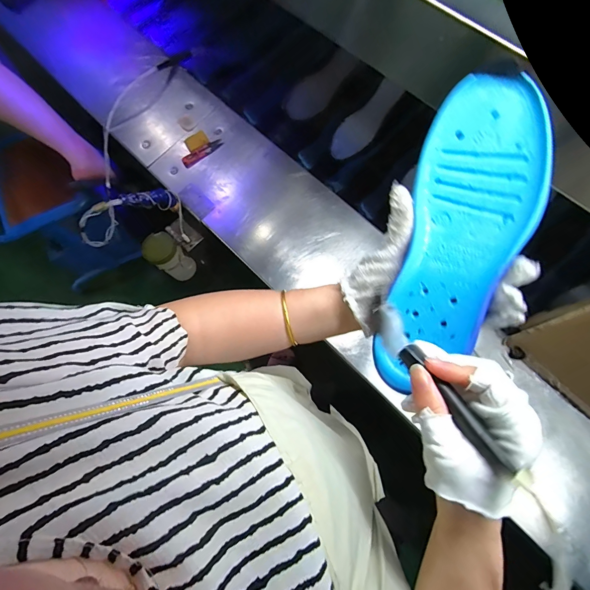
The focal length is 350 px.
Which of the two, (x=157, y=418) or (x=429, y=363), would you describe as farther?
(x=429, y=363)

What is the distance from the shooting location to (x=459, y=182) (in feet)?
0.95

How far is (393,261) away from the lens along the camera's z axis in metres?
0.31

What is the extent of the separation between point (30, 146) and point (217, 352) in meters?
1.21

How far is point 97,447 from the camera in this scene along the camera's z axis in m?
0.17

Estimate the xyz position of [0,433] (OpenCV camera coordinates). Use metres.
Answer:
(-0.132, 0.062, 0.156)

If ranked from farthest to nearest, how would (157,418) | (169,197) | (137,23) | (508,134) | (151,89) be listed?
(137,23) > (151,89) > (169,197) > (508,134) > (157,418)

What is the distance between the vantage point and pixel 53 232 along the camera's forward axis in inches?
46.81

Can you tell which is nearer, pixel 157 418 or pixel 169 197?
pixel 157 418

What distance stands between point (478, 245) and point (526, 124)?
0.305ft

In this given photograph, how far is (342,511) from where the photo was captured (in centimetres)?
24.9

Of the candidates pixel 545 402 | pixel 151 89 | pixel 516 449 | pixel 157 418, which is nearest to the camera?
pixel 157 418

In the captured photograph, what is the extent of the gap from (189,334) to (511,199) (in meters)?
0.30

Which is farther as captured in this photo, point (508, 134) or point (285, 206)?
point (285, 206)

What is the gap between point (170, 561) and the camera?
15.7cm

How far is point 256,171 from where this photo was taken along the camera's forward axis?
77.9 cm

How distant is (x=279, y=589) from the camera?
0.18 metres

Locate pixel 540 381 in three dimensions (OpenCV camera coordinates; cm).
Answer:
(42.6, 15.1, 60.6)

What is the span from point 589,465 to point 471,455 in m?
0.54

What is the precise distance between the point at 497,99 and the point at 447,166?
56 millimetres

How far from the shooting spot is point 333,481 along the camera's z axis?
25.6cm

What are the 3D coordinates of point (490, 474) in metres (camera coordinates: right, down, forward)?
(0.124, 0.114, 0.222)

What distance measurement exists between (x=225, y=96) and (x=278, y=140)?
20.0 cm
